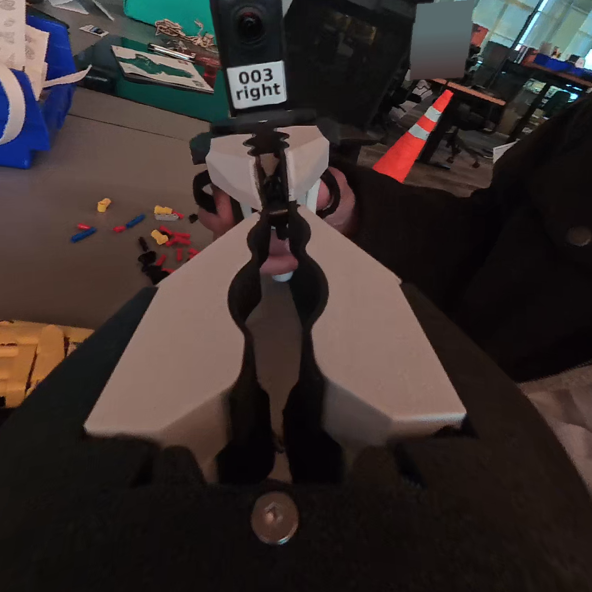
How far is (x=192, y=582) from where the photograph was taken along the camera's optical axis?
0.160 ft

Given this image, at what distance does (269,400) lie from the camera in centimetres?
28.0

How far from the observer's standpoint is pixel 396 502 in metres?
0.056

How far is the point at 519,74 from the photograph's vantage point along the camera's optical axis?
12.622 ft

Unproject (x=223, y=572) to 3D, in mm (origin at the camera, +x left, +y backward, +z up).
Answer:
(8, -50, -31)

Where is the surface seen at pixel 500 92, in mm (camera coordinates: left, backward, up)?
(-2199, -3986, 2229)

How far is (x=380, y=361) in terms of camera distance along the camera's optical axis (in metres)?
0.079

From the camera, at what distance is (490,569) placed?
0.051 meters

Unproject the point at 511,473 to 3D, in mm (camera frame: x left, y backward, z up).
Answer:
(-32, -63, -25)

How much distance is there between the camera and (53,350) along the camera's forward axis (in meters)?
0.211

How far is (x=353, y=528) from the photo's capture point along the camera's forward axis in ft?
0.175

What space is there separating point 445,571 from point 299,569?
0.017 m

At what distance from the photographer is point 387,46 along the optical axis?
102.7 cm

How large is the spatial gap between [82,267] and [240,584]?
31.5cm
